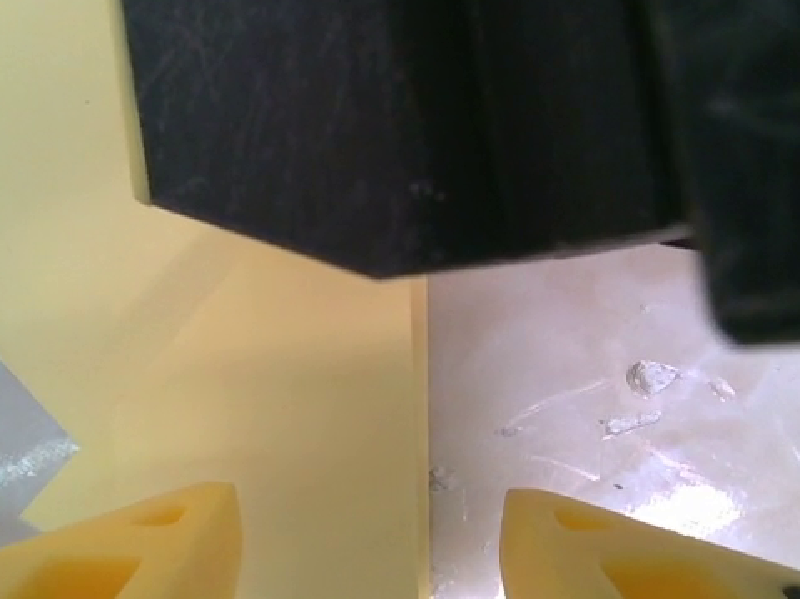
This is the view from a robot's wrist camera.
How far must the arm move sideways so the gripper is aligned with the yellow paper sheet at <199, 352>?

35 mm left

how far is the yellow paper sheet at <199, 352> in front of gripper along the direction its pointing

42 mm

